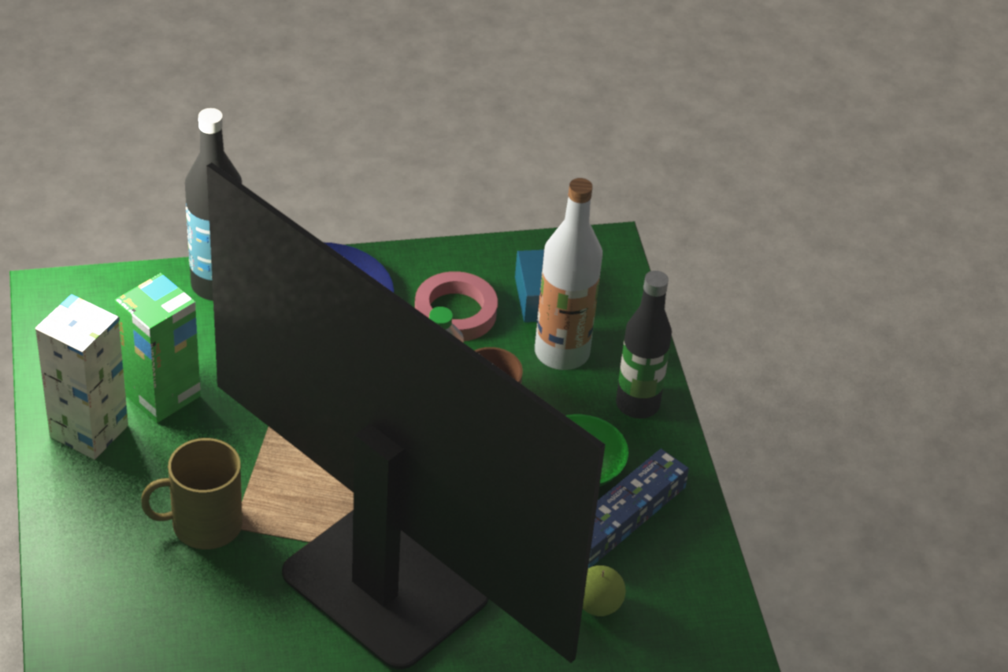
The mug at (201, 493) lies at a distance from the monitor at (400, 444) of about 1.0 feet.
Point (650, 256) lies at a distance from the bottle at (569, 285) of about 5.0 feet.
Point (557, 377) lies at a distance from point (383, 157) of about 5.4 feet.
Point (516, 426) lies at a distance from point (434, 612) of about 1.5 feet.
